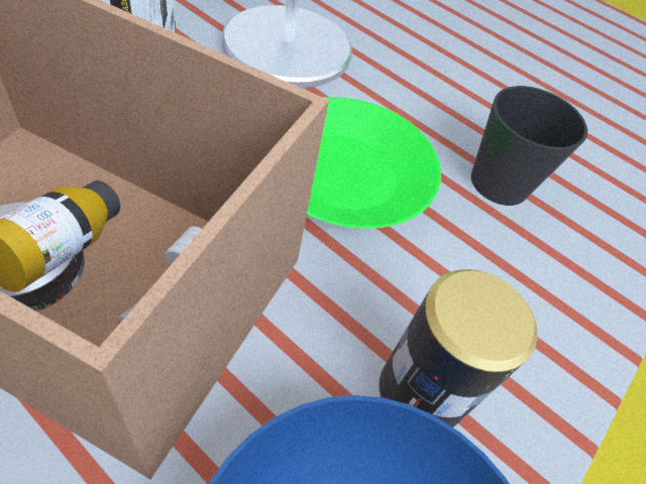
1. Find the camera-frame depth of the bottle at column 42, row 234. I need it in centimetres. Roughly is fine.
32 cm
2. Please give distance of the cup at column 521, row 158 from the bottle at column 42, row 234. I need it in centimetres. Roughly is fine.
39 cm
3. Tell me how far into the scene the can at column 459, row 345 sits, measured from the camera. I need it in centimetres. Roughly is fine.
28 cm
